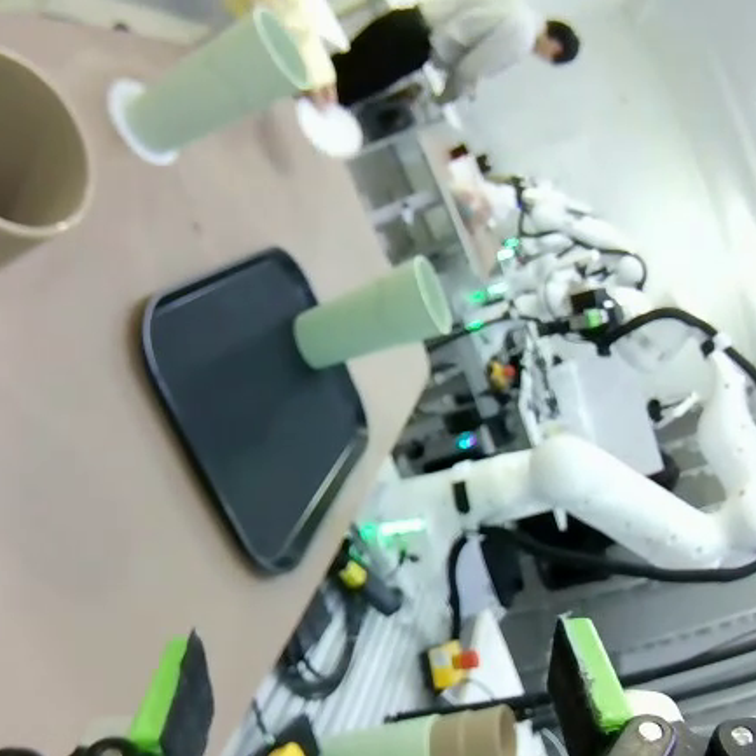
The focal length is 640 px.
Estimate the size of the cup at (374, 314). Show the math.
Actual size ≈ 17.6 cm
Endpoints: (295, 341), (445, 291)
Size in the image = √((445 - 295)² + (341 - 291)²) = 158 px
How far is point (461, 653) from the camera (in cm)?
112.5
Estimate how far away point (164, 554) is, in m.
0.438
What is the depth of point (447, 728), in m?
0.691
